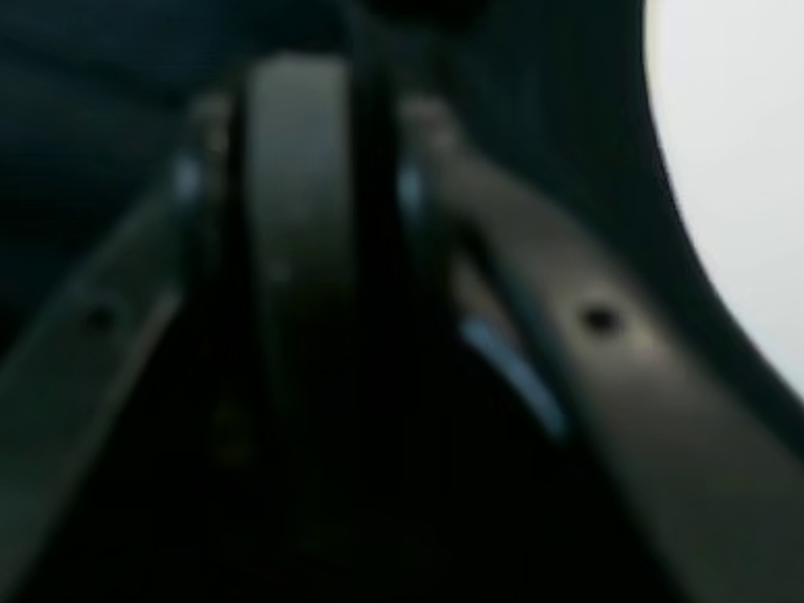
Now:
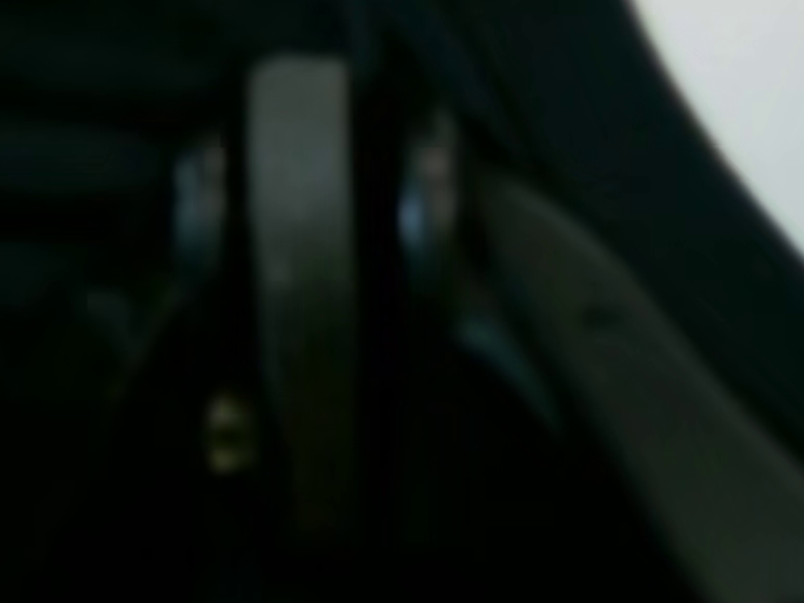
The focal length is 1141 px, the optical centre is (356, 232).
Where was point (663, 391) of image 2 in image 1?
on the gripper
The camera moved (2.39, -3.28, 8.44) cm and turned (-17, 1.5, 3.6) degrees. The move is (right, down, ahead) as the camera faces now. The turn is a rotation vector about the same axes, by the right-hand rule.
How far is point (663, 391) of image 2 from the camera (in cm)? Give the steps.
Match in image 1: it moves with the camera, so can't triangulate
Depth ≈ 7.5 cm
